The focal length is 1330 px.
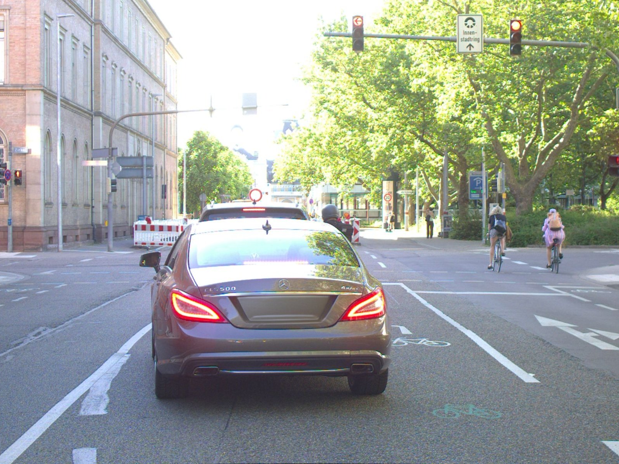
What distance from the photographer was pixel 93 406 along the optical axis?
10305 mm

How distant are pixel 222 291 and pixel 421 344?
5.74m

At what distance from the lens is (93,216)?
188ft

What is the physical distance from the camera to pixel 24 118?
158 feet

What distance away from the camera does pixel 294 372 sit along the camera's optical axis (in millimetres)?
9616

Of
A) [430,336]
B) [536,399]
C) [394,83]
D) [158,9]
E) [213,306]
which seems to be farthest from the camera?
[158,9]

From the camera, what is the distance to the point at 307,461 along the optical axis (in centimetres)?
807

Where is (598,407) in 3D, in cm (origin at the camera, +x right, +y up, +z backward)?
(227, -137, -1040)

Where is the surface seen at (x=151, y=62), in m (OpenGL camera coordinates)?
(-9.06, 9.63, -75.93)

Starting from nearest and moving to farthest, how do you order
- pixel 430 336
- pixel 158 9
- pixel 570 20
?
pixel 430 336
pixel 570 20
pixel 158 9

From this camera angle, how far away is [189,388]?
10210mm

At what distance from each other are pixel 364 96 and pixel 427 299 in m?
57.8

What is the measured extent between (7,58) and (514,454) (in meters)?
48.5

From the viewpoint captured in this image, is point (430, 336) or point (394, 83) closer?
point (430, 336)

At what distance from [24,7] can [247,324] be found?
40746 millimetres

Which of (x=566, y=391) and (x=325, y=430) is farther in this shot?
(x=566, y=391)

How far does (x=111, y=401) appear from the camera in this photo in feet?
35.0

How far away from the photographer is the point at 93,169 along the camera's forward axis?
57.6 meters

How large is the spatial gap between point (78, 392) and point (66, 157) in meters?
40.8

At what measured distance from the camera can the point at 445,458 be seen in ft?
26.9

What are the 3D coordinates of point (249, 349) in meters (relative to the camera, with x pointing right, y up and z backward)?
(-0.43, -0.84, -9.55)

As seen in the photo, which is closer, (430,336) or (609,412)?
(609,412)

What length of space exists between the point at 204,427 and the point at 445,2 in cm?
4518
